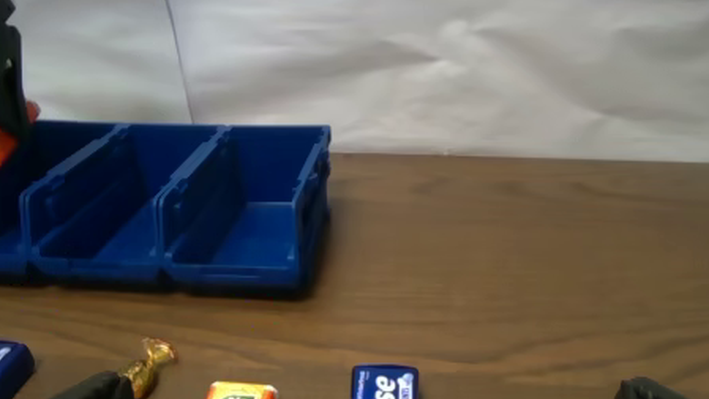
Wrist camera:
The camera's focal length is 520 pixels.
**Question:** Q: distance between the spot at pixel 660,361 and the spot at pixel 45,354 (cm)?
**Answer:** 40.4 centimeters

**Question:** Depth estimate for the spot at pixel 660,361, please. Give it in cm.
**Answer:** 31.9 centimeters

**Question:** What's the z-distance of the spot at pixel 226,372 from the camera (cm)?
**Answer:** 32.6 centimeters

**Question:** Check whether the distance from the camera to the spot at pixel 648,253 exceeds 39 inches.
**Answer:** nope

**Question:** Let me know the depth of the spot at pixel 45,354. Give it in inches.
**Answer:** 13.7 inches

